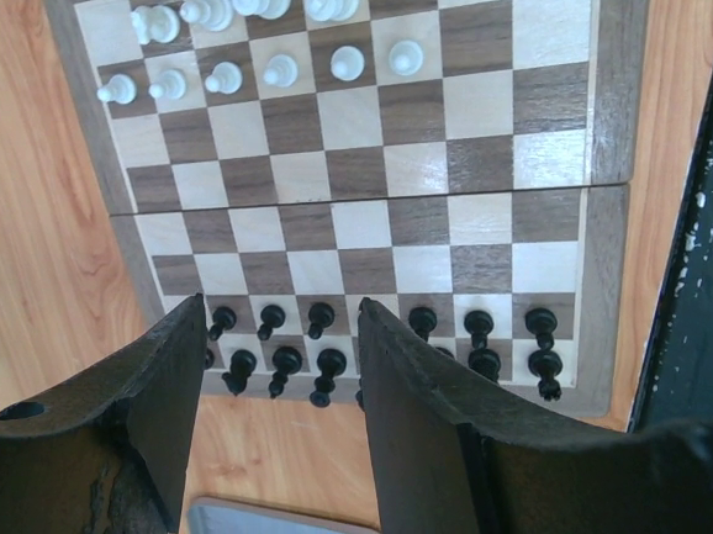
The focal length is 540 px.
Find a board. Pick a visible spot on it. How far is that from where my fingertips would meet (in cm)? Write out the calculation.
Where the fingertips would meet: pixel (282, 307), depth ~ 14.9 cm
Board: pixel (399, 183), depth ~ 27.6 cm
Ahead = object depth - fingertip depth = 27.6 - 14.9 = 12.7 cm
Right of the fingertips ~ 5.9 cm
Down from the fingertips ~ -4.9 cm
Total distance = sqrt(ahead**2 + right**2 + down**2) = sqrt(12.7**2 + 5.9**2 + (-4.9)**2) = 14.8 cm
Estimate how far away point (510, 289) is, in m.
0.285
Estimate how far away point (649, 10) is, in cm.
23.6
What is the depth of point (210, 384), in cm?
38.0
